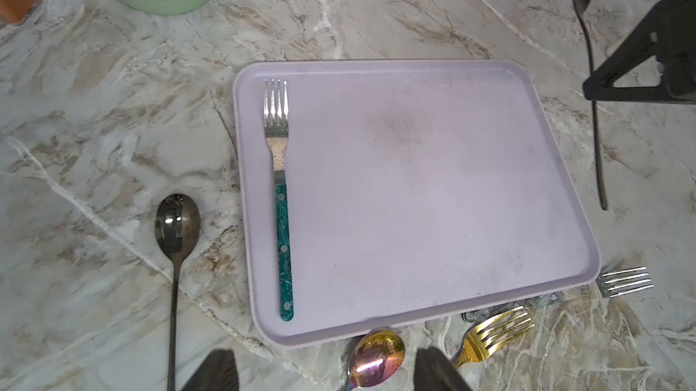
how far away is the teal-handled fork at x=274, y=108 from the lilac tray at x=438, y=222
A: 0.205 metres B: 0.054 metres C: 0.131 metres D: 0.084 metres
A
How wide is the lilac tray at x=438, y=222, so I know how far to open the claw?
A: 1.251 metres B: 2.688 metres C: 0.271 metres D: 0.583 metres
C
